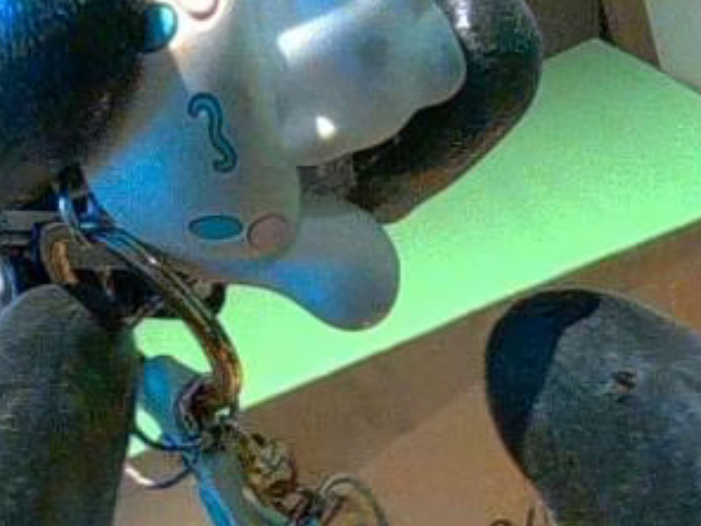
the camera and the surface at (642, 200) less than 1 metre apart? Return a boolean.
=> true
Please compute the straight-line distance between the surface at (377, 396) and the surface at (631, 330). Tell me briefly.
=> Estimated: 0.727 metres.
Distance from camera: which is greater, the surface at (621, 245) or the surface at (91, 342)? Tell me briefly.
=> The surface at (621, 245) is further.
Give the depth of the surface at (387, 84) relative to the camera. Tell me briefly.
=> It's 0.110 metres away.
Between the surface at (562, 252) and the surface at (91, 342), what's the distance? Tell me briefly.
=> That's roughly 0.737 metres.
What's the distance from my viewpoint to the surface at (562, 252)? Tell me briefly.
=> I'd say 0.797 metres.
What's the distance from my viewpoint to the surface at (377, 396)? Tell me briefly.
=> Somewhere near 0.809 metres.
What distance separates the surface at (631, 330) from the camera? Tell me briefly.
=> The camera is 0.090 metres from the surface at (631, 330).
